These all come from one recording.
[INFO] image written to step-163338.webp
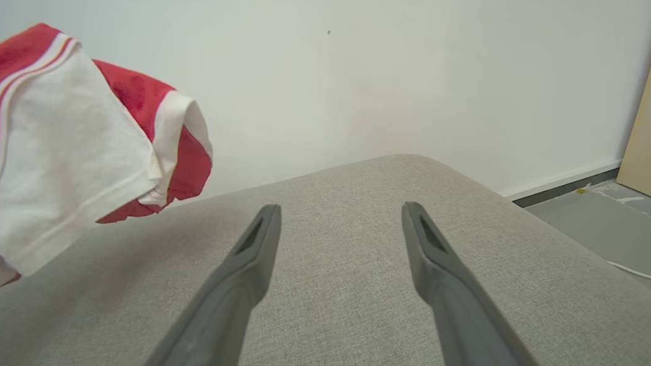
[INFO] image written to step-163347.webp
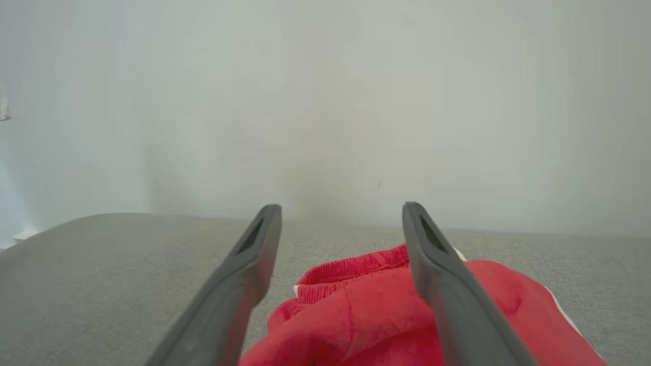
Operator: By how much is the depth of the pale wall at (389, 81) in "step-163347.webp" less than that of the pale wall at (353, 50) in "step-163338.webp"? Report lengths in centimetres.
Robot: 11.3 cm
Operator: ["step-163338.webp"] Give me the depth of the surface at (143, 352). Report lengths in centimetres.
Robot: roughly 22.5 cm
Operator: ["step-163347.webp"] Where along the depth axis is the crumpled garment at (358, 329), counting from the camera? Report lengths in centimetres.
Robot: roughly 12.0 cm
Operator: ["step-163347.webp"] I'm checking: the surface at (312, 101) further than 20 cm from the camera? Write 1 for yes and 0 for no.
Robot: 1
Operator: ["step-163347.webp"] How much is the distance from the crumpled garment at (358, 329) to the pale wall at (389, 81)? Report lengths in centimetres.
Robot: roughly 43.9 cm
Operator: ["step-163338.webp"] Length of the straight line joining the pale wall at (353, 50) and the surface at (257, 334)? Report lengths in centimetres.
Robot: roughly 53.6 cm
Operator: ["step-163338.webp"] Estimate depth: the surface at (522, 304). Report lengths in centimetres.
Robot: roughly 21.6 cm
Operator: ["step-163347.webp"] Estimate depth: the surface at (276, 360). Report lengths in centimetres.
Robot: roughly 11.3 cm
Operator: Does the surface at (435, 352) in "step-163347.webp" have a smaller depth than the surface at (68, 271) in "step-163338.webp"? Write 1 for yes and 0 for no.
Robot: 1
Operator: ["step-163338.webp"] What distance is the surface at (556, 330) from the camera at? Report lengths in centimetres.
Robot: roughly 19.3 cm
